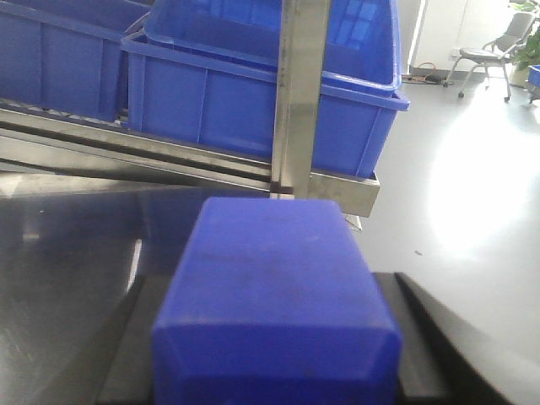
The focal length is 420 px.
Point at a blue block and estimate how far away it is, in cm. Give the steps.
Pixel: (274, 316)
Endpoints: (164, 301), (384, 301)
Size in pixels = 384 - 164 = 220 px
Physical size ≈ 4.1 cm
Distance from the camera = focal length · physical size / size in pixels = 420 · 4.1 / 220 = 7.8 cm
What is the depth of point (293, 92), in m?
0.613
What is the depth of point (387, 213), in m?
2.073
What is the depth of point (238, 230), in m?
0.105
